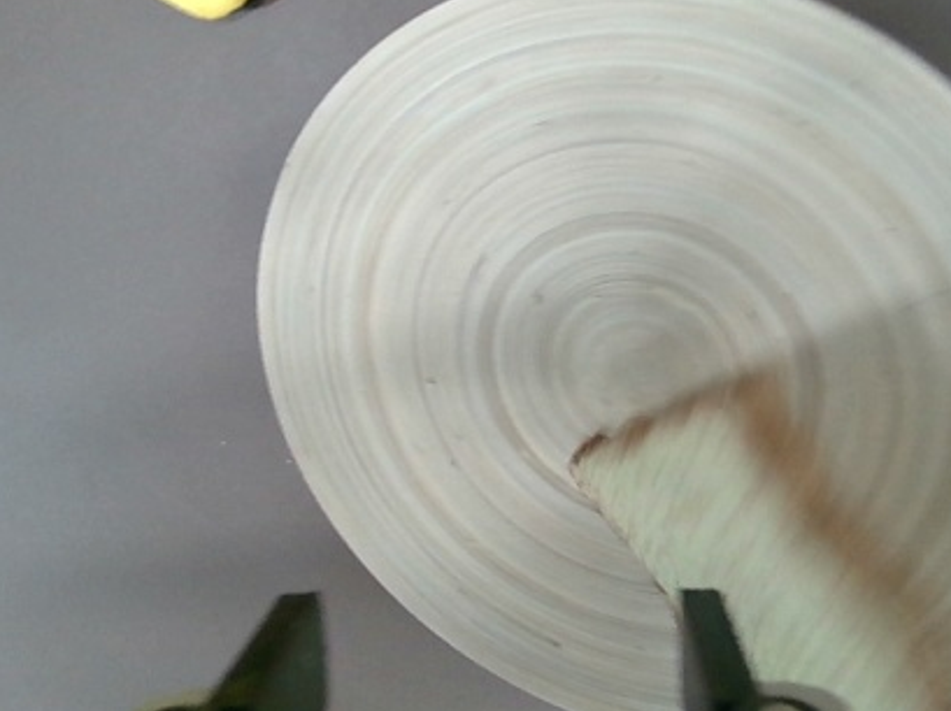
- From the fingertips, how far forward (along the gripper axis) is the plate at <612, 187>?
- 0.157 m
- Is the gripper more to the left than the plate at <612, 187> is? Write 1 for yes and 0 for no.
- 1
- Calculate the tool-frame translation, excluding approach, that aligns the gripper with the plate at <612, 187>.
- right 0.031 m; up 0.081 m
